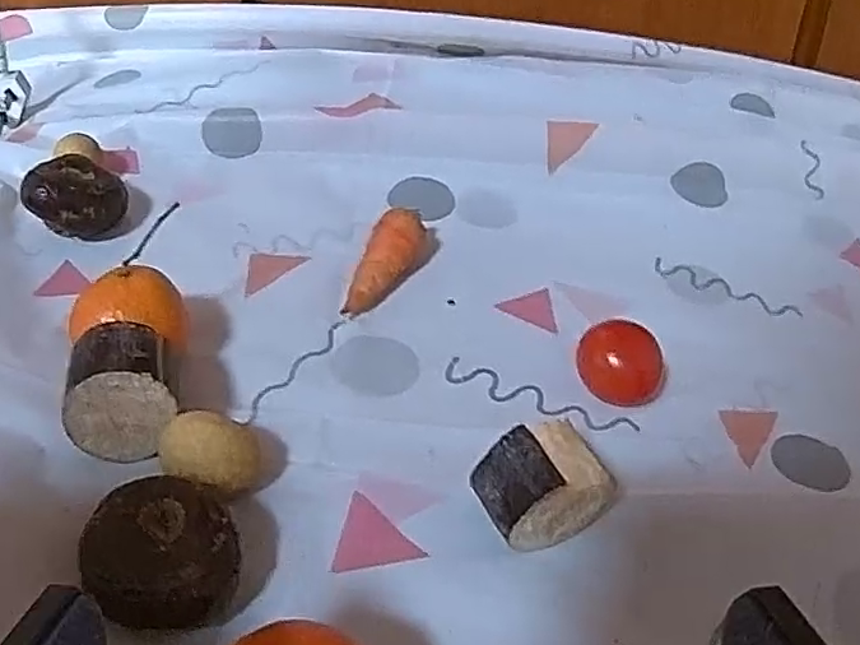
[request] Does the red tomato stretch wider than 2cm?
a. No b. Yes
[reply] b.
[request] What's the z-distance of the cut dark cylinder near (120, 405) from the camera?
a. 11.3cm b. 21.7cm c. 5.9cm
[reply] b.
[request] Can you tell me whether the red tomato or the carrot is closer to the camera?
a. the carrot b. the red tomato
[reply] b.
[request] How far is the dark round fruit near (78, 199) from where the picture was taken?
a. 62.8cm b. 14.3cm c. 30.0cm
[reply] c.
